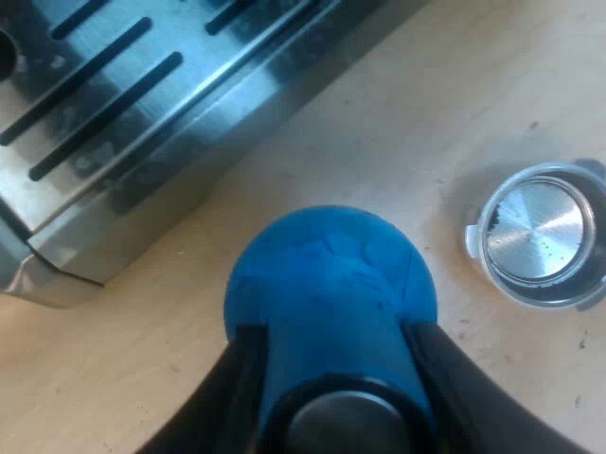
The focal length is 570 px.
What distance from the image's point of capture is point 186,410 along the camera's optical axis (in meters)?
0.086

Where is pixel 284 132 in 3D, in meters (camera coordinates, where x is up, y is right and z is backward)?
(0.050, -0.012, -0.263)

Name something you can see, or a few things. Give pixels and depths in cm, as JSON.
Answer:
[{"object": "blue tamper", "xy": [330, 285], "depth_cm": 10.7}, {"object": "metal holder", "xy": [542, 235], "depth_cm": 25.2}]

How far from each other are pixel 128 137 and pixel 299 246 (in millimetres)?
107

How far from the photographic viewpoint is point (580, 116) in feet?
0.903

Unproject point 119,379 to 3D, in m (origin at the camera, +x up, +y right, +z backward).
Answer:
(-0.061, -0.084, -0.255)

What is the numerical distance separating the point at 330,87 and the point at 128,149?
105 millimetres

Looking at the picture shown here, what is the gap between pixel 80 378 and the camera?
25.4 centimetres

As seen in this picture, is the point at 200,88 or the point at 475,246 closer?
the point at 200,88

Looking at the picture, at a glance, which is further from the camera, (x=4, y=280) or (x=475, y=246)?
(x=475, y=246)

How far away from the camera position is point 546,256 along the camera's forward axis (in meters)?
0.252

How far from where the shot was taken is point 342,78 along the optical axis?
0.872 ft

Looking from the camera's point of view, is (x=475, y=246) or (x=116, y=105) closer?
(x=116, y=105)

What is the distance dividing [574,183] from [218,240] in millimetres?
156

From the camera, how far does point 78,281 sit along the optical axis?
22.1cm

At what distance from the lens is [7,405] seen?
25.1cm

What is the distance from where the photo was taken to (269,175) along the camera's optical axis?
262mm

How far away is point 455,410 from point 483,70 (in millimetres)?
223
